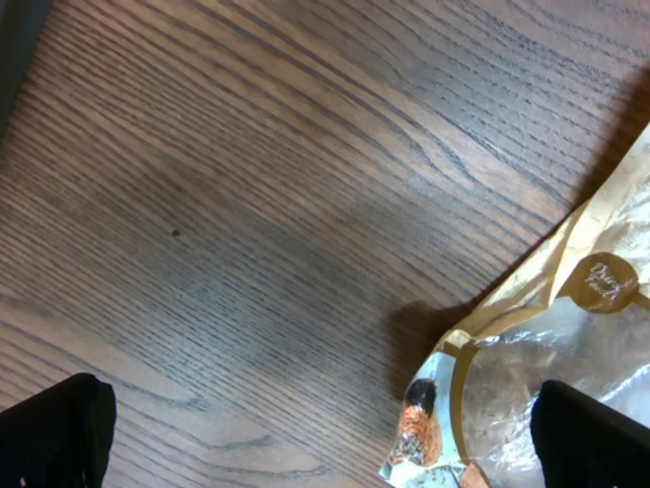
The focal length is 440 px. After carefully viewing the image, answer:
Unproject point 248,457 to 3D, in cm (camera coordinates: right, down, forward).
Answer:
(-3.8, 10.6, 21.6)

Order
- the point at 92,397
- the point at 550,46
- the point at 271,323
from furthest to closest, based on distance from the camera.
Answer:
1. the point at 271,323
2. the point at 550,46
3. the point at 92,397

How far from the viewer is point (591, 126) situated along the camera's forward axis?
0.17 m

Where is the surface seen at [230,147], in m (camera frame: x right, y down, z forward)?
(-0.039, -0.040, 0.182)

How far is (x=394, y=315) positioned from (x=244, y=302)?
67mm

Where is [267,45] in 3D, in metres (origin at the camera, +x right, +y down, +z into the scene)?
(-0.023, -0.078, 0.173)

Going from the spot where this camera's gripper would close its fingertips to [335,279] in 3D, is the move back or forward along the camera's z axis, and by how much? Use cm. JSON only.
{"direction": "forward", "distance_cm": 9.8}

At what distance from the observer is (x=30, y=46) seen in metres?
0.17

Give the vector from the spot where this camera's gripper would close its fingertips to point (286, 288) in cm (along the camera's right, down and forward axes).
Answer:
(-1.5, -1.5, 10.0)

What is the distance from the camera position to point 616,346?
15.9 cm

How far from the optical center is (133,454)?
0.720 ft

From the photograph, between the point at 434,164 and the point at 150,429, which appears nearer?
the point at 434,164

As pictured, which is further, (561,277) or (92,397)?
(561,277)

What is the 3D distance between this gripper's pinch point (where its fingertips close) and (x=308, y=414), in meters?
0.12

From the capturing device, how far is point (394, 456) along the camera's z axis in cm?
17.8

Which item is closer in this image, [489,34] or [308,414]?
[489,34]

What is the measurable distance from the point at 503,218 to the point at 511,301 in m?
0.04

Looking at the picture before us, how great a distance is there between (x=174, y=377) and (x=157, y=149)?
106mm

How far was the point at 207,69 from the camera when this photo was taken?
175 mm

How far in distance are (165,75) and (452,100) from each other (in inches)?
4.55

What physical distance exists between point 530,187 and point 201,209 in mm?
138

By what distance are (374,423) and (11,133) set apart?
207 millimetres

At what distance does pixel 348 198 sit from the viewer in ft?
0.61

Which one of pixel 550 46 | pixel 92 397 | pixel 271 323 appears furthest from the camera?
pixel 271 323

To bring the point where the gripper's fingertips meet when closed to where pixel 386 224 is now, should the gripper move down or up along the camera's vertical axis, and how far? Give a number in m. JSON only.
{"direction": "up", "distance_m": 0.042}

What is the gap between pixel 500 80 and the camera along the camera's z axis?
17.2 cm

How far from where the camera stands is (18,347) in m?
0.21
